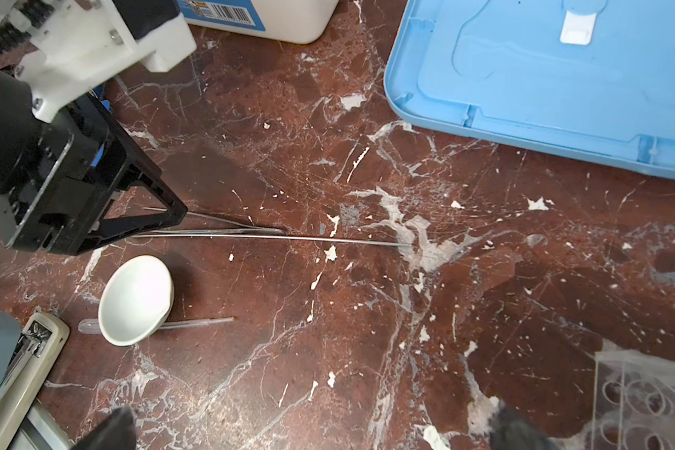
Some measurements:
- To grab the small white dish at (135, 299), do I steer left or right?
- Left.
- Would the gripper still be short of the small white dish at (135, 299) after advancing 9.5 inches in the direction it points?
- No.
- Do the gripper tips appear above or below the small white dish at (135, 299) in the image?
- Below.
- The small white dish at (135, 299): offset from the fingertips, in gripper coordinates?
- Left: 5.4 inches, then down: 3.7 inches, then forward: 6.7 inches.
